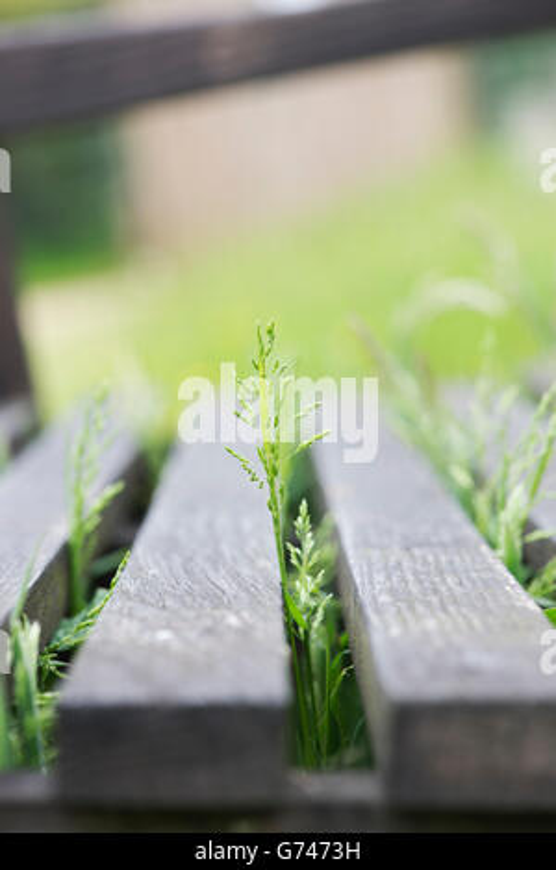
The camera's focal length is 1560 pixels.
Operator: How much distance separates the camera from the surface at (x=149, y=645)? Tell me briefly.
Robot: Approximately 54.9 cm.
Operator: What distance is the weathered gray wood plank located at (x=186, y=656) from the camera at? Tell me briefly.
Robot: Close to 53.9 cm.
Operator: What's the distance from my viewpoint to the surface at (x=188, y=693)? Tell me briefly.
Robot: About 51.4 cm.
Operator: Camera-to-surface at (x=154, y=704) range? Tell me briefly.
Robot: Its depth is about 51.0 cm.
